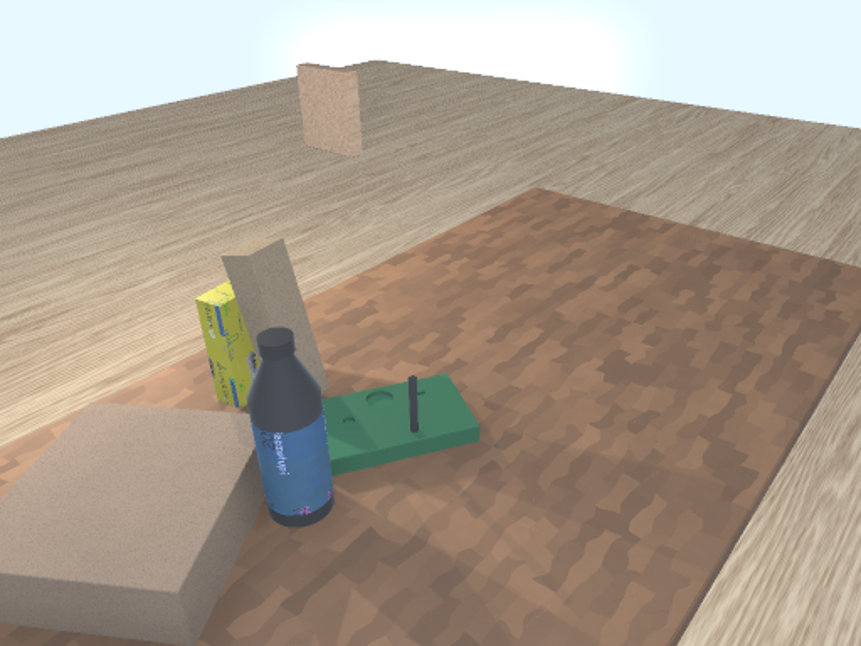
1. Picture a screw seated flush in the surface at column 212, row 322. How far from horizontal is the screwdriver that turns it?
0 degrees
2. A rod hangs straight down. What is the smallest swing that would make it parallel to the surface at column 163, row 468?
90 degrees
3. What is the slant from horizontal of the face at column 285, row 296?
77 degrees
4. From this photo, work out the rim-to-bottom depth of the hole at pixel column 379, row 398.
0.6 cm
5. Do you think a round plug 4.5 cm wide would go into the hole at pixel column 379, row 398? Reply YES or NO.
NO
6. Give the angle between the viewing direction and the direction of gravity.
59 degrees
